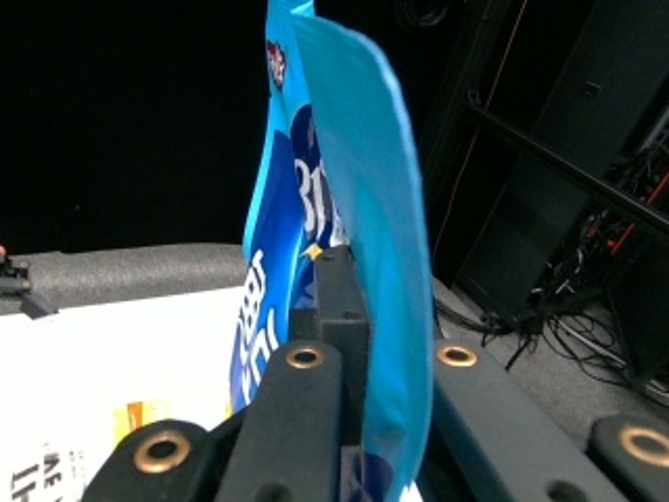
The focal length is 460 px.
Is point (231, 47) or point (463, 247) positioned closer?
point (231, 47)

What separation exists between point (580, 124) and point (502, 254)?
1.587ft

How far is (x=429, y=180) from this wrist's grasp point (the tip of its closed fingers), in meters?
1.40

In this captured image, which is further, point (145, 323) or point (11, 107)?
point (11, 107)

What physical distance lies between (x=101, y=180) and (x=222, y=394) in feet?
3.39

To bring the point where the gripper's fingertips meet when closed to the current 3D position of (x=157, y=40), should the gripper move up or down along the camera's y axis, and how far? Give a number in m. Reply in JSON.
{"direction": "up", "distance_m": 0.523}

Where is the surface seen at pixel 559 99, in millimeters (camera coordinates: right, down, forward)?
(613, -415, 1263)

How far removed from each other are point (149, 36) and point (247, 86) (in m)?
0.28

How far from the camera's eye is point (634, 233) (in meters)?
1.78

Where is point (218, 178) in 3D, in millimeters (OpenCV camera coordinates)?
(-360, -224, 1397)

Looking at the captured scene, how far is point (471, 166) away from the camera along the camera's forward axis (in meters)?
1.43

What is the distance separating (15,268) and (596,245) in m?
1.91

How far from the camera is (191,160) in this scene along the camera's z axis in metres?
1.32

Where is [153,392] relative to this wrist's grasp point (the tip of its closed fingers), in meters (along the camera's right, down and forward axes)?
(-0.180, 0.131, 0.322)

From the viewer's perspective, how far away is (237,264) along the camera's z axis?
5.309 feet

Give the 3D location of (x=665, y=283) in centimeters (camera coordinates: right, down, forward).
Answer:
(110.3, 10.8, 155.3)

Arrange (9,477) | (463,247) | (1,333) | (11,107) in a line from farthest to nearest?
(463,247) > (11,107) > (1,333) > (9,477)

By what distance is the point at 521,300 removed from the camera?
5.282ft

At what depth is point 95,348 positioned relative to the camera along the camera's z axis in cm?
45.3

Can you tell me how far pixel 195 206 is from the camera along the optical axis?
142.9cm

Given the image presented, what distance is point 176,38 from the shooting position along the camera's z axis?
1.11 metres

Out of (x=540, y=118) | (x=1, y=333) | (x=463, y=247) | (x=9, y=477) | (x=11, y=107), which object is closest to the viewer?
(x=9, y=477)

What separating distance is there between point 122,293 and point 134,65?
67.5 cm

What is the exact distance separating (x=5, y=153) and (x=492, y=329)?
162.9cm

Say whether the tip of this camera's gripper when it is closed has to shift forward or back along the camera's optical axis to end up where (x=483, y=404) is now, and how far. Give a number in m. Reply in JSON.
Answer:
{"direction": "back", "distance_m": 0.052}

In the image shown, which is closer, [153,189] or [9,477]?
[9,477]

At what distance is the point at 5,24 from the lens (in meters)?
0.95
